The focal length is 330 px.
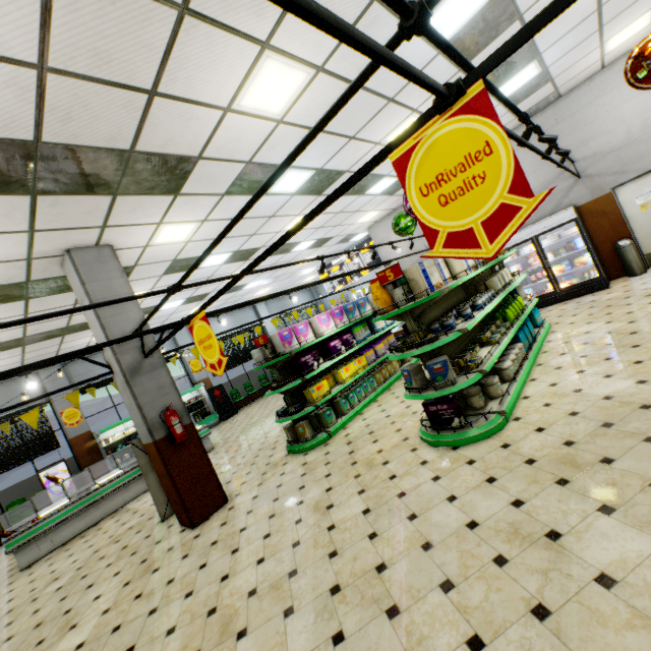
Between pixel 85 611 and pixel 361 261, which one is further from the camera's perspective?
pixel 361 261

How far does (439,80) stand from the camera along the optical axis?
5344mm

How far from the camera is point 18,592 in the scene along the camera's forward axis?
598 cm

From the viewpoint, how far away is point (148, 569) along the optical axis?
4.68m

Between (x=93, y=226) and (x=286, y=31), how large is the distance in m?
3.90

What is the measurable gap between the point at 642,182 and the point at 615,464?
889cm

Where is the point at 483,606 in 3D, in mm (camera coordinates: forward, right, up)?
(2154, 1047, -1861)

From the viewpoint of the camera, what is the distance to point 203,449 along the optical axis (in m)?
5.79

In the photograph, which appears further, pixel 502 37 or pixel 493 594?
pixel 502 37

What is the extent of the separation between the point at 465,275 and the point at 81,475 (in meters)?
14.9

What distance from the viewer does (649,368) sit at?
3992mm

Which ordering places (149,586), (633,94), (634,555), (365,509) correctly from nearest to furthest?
(634,555) → (365,509) → (149,586) → (633,94)

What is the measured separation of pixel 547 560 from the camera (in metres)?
2.26

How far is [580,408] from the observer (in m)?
3.83

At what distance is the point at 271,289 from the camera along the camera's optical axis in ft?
55.4

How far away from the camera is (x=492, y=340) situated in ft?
16.8

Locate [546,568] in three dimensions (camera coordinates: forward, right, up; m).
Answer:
(2.22, 1.51, -1.65)

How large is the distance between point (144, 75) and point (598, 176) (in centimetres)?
1046

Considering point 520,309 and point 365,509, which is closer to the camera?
point 365,509

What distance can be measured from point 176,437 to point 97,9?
5185mm

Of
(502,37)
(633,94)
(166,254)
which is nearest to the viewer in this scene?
(502,37)

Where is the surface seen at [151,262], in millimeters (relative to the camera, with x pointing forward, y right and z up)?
(7246, -3883, 1393)

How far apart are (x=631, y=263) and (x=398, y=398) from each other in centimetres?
696
